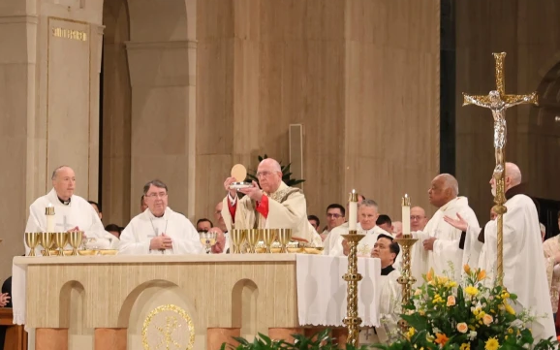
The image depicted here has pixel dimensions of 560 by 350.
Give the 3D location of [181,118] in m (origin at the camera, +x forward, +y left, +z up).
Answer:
(33.59, 1.19, 0.68)

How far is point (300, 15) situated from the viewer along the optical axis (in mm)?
34313

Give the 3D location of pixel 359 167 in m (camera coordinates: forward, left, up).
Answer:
(34.09, -0.98, 0.10)

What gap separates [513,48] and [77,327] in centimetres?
2305

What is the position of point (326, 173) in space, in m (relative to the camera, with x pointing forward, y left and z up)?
(33.81, -0.57, 0.02)

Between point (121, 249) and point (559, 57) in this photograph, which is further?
point (559, 57)

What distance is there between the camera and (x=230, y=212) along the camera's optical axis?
20344mm

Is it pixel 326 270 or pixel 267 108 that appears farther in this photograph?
pixel 267 108

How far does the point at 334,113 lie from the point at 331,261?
15404 mm

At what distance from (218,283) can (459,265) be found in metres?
4.08

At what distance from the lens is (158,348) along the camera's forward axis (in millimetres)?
18437

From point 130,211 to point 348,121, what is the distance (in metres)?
2.97

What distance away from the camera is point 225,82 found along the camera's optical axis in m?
33.6

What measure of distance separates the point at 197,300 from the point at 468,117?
22.6 meters

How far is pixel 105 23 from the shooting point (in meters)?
34.8

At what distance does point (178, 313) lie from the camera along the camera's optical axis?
60.4 feet

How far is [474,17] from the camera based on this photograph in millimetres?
41187

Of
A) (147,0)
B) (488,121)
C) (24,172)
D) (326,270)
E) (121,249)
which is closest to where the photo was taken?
(326,270)

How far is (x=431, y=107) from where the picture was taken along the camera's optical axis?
35.9m

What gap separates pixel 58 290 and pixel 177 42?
14.9 m

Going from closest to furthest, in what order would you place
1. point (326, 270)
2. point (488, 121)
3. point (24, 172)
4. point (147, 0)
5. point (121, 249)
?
point (326, 270), point (121, 249), point (24, 172), point (147, 0), point (488, 121)

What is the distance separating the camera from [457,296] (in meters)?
14.7

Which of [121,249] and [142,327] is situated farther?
[121,249]
